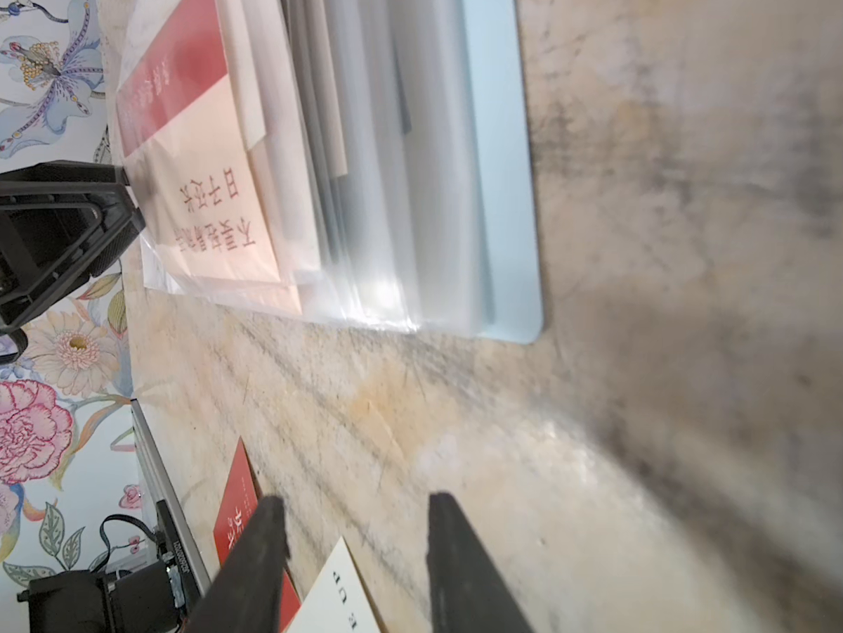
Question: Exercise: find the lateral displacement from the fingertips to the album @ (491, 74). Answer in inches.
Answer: 1.2 in to the right.

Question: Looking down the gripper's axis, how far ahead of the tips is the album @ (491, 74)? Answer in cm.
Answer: 4.8 cm.

